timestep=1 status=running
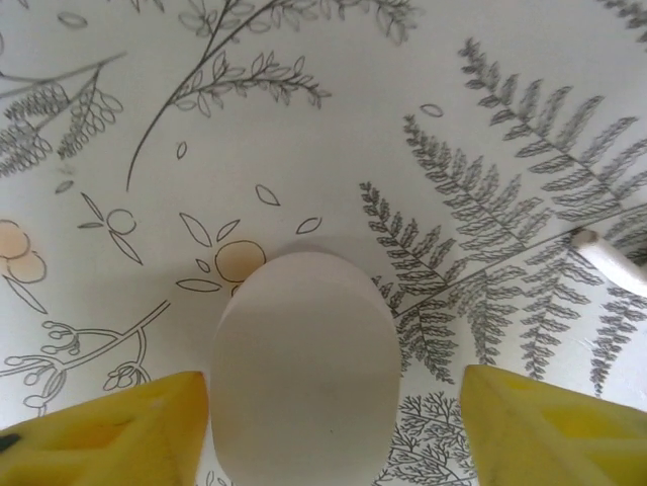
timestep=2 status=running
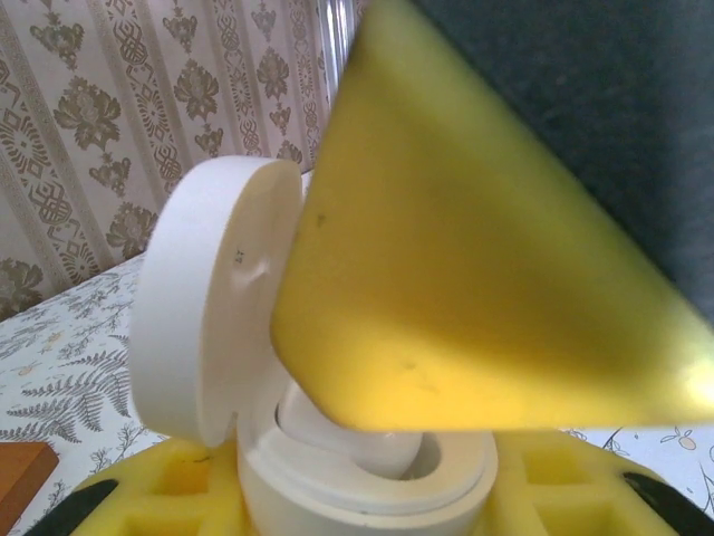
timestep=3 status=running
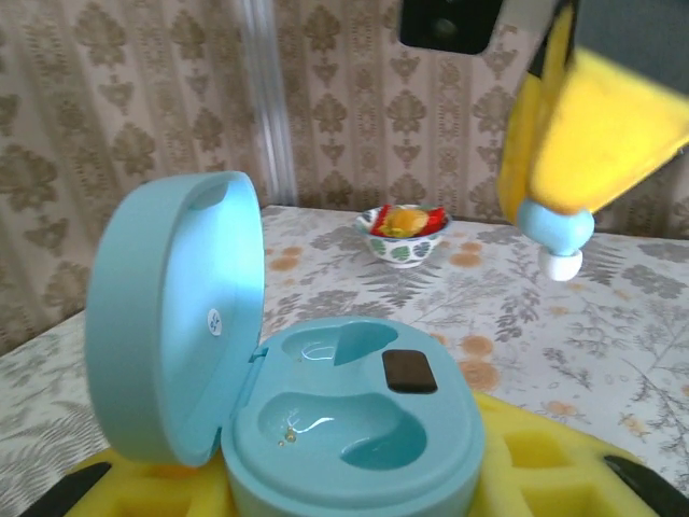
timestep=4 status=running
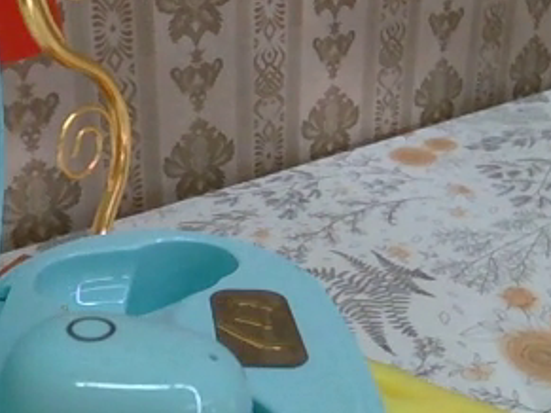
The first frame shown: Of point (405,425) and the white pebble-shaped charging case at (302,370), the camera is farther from point (405,425).
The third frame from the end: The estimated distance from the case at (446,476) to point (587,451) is 27 mm.
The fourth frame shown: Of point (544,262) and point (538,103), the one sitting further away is point (538,103).
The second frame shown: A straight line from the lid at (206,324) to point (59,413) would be 339 mm long.
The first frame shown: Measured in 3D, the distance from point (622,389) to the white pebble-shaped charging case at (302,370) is 98 mm.
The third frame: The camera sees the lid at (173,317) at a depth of 62 mm.
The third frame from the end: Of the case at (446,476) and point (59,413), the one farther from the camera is point (59,413).
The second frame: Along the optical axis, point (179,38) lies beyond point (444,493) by 466 mm.
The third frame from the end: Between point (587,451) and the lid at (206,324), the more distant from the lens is point (587,451).
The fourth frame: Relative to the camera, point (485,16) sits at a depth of 766 mm.
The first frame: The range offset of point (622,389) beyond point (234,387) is 35 mm.
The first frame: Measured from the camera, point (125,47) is 85 mm away.
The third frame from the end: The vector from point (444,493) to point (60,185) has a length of 521 mm.
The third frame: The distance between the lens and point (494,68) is 601 mm.
